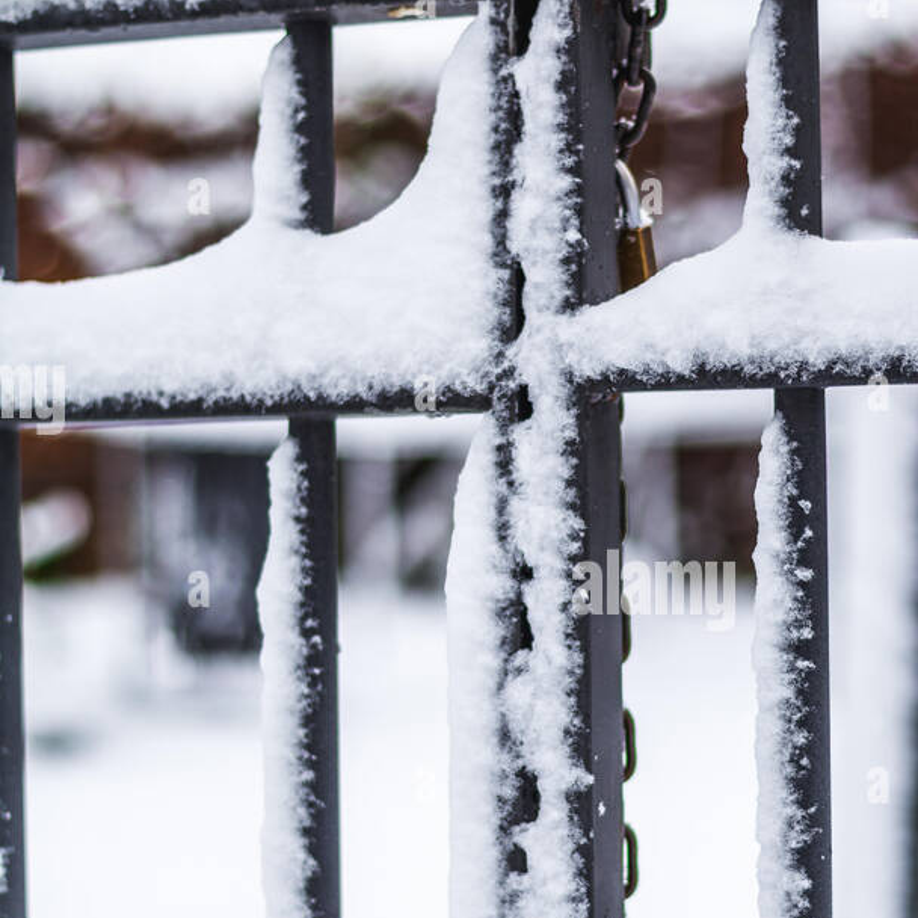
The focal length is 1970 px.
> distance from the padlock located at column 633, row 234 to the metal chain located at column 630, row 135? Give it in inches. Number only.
1.5
